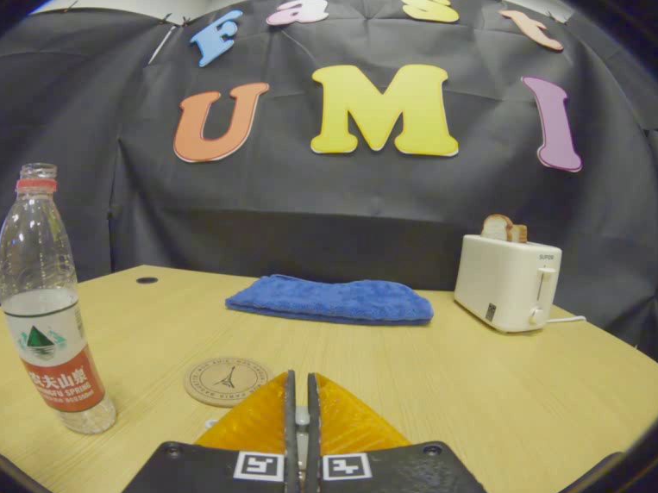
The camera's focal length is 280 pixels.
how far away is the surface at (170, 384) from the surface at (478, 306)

525 mm.

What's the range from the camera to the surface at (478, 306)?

487 mm.

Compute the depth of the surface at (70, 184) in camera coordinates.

655 mm.

